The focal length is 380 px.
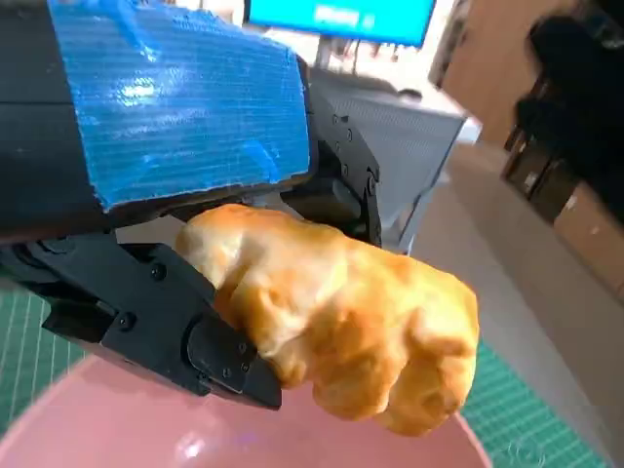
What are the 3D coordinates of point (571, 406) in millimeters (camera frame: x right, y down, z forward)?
(880, 572, 1275)

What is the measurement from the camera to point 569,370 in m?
1.405

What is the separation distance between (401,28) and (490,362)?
107.8 cm

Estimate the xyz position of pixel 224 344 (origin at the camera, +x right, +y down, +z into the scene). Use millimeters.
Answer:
(-21, 26, 93)

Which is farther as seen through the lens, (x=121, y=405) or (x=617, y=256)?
(x=617, y=256)

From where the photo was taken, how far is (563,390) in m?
1.325

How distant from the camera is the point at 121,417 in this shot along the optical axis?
0.635 feet

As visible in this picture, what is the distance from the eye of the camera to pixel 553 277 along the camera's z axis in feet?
6.404

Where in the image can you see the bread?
(341,316)

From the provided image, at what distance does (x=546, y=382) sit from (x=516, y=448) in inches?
51.77

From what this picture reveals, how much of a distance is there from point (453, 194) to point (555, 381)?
1.513m

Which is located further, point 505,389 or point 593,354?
point 593,354

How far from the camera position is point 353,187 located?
5.04 inches

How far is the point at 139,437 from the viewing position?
0.668ft

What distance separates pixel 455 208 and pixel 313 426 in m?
2.415

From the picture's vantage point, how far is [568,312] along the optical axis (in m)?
1.713

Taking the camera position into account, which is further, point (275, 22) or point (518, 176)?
point (518, 176)

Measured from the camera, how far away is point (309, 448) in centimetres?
23.3
